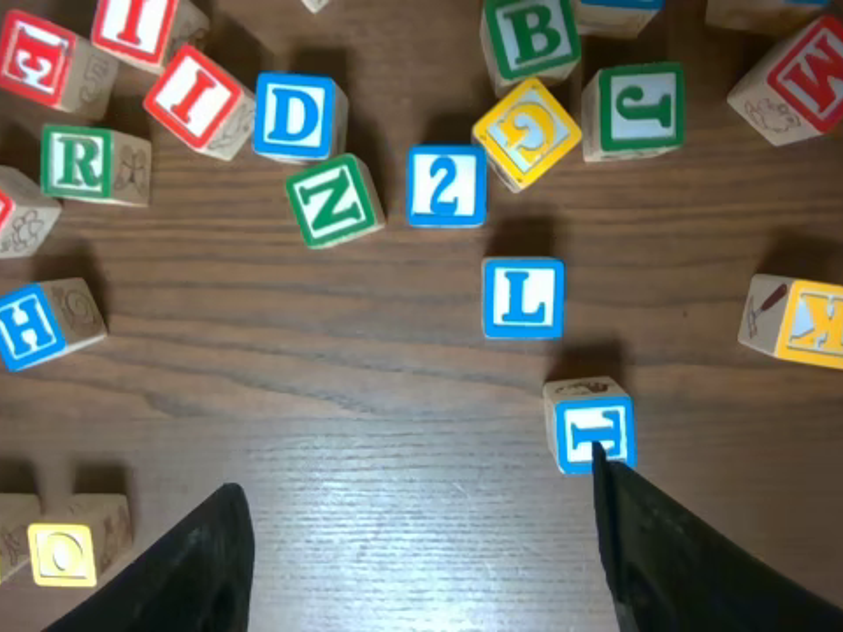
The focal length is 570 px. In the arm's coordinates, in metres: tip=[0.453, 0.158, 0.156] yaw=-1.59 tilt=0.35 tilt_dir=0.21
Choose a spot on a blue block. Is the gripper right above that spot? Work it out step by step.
Blue block: at (524, 281)
Going straight down, the gripper lands at: (439, 361)
Error right in the picture ~ 0.033 m
Error up in the picture ~ 0.037 m
Picture right, in the arm's axes = (cos(yaw), sin(yaw)) = (cos(-1.59), sin(-1.59)) = (-0.019, -1.000)
Picture up, in the arm's axes = (-sin(yaw), cos(yaw)) = (1.000, -0.019)
Move = error right * picture right + error up * picture up = 0.033 * (-0.019, -1.000) + 0.037 * (1.000, -0.019) = (0.036, -0.034) m
New position = tip + move = (0.453, 0.158) + (0.036, -0.034) = (0.489, 0.124) m
Distance to move = sqrt(0.036**2 + (-0.034)**2) = 0.050 m
Lined up (within 0.02 m)? 0.050 >= 0.02, so no
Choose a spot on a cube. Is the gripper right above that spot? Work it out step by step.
Cube: at (445, 204)
Going straight down, the gripper lands at: (439, 361)
Error right in the picture ~ 0.003 m
Error up in the picture ~ 0.065 m
Picture right, in the arm's axes = (cos(yaw), sin(yaw)) = (cos(-1.59), sin(-1.59)) = (-0.019, -1.000)
Picture up, in the arm's axes = (-sin(yaw), cos(yaw)) = (1.000, -0.019)
Move = error right * picture right + error up * picture up = 0.003 * (-0.019, -1.000) + 0.065 * (1.000, -0.019) = (0.065, -0.004) m
New position = tip + move = (0.453, 0.158) + (0.065, -0.004) = (0.518, 0.154) m
Distance to move = sqrt(0.065**2 + (-0.004)**2) = 0.065 m
Lined up (within 0.02 m)? 0.065 >= 0.02, so no
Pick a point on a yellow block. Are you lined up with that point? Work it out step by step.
Yellow block: at (527, 132)
Going straight down, the gripper lands at: (439, 361)
Error right in the picture ~ 0.033 m
Error up in the picture ~ 0.092 m
Picture right, in the arm's axes = (cos(yaw), sin(yaw)) = (cos(-1.59), sin(-1.59)) = (-0.019, -1.000)
Picture up, in the arm's axes = (-sin(yaw), cos(yaw)) = (1.000, -0.019)
Move = error right * picture right + error up * picture up = 0.033 * (-0.019, -1.000) + 0.092 * (1.000, -0.019) = (0.091, -0.035) m
New position = tip + move = (0.453, 0.158) + (0.091, -0.035) = (0.544, 0.123) m
Distance to move = sqrt(0.091**2 + (-0.035)**2) = 0.097 m
Lined up (within 0.02 m)? 0.097 >= 0.02, so no
